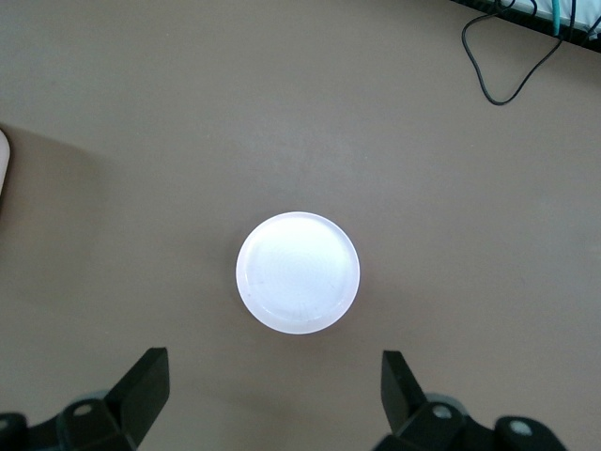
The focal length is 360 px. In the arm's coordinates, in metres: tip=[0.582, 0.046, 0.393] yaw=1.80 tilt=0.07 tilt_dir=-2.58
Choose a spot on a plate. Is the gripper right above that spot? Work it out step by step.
Plate: pixel (297, 267)
Where the gripper would land: (299, 254)
Gap right in the image: about -0.005 m
Gap up in the image: about -0.019 m
Image right, in the arm's axes = (cos(yaw), sin(yaw)) = (cos(1.80), sin(1.80)) = (-0.227, 0.974)
Image up, in the arm's axes = (-sin(yaw), cos(yaw)) = (-0.974, -0.227)
Move = gap right * image right + gap up * image up = -0.005 * (-0.227, 0.974) + (-0.019) * (-0.974, -0.227) = (0.020, -0.001) m
Goal = tip + move = (0.582, 0.046) + (0.020, -0.001) = (0.602, 0.045) m
Length of the move = sqrt(0.020^2 + (-0.001)^2) = 0.02002 m
Lined up (within 0.02 m)? 0.02002 >= 0.02, so no
